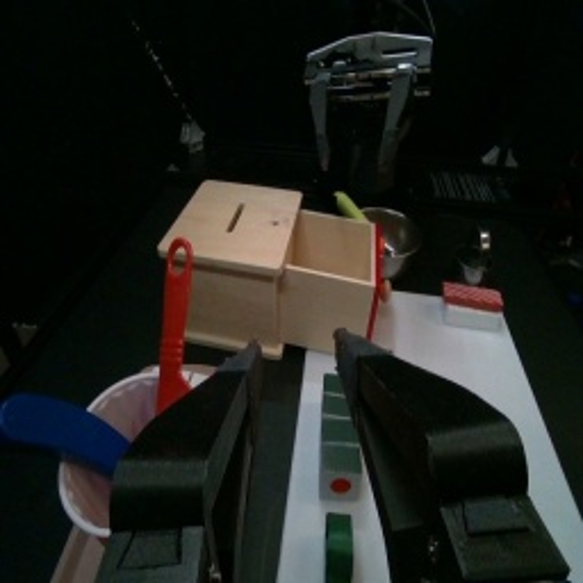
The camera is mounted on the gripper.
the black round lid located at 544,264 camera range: Not found
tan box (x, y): 228,240
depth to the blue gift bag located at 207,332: Not found
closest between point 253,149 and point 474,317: Point 474,317
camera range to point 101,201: 530 mm
